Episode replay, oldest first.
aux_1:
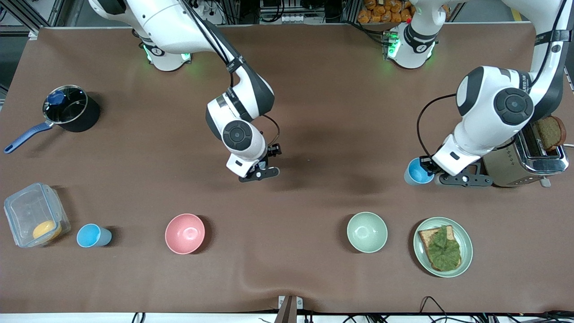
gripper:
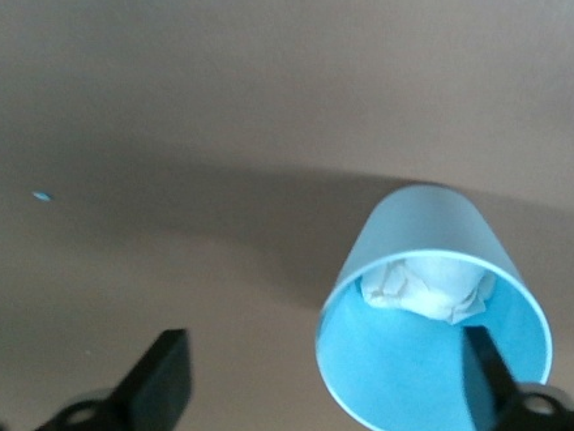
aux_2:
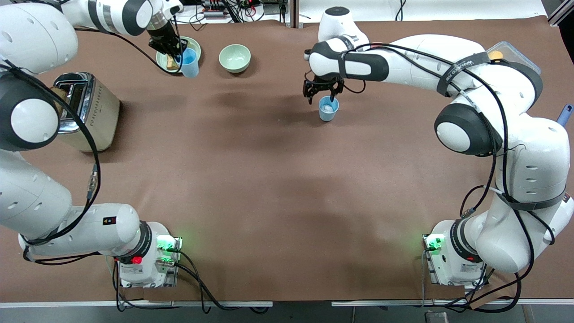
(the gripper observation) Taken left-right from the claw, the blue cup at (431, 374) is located 39 millimetres right.
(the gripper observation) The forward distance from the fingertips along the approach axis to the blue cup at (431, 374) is 30 millimetres.
